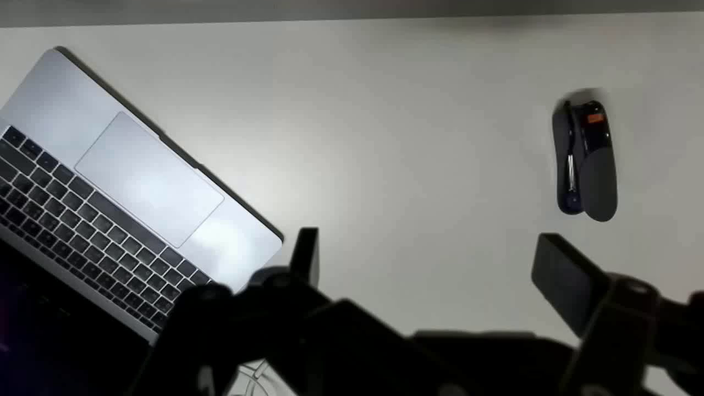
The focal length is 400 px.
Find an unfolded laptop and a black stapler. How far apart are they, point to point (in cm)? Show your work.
Unfolded laptop: pixel (132, 190), depth: about 43.5 cm
Black stapler: pixel (595, 157), depth: about 41.1 cm
Gap across the image: about 48.6 cm
Depth gap = 43.5 - 41.1 = 2.4 cm
Straight-line distance = sqrt(gap across the image^2 + depth gap^2) = sqrt(48.6^2 + 2.4^2) = 48.7 cm
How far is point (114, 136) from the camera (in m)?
0.419
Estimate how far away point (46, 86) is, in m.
0.402
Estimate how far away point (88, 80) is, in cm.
40.3
